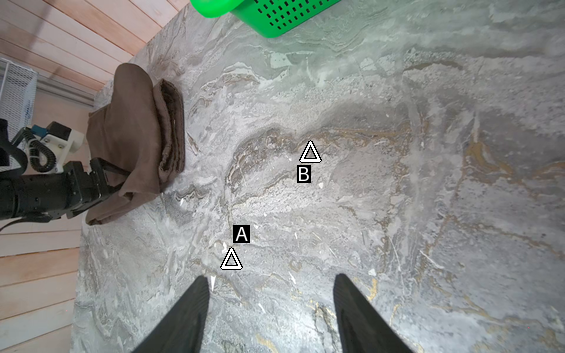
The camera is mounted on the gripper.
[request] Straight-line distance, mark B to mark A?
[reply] 16.5 cm
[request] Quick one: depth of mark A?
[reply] 26.1 cm
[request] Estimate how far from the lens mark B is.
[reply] 21.9 cm
